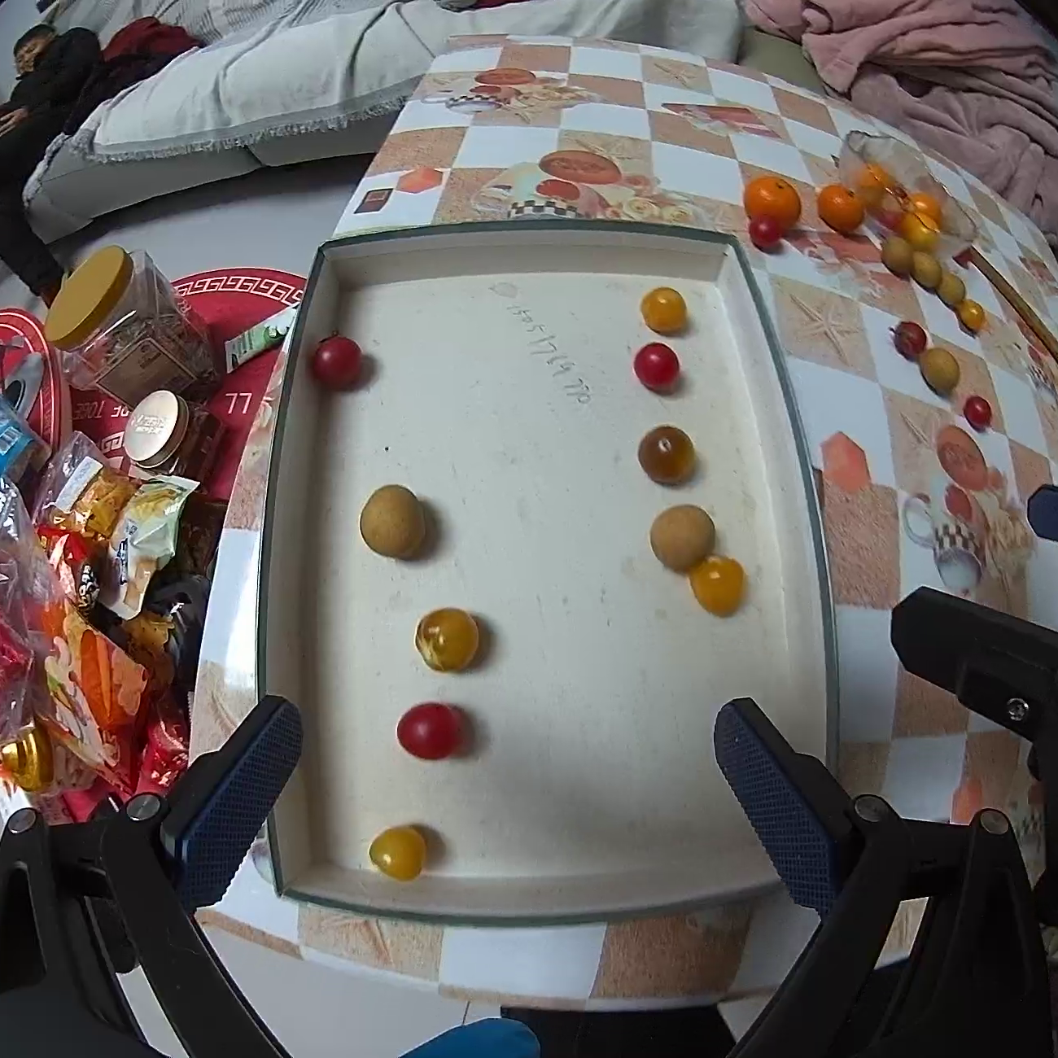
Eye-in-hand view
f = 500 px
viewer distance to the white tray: 17.5 cm
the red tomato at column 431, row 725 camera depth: 16.6 cm
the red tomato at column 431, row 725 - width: 2.4 cm
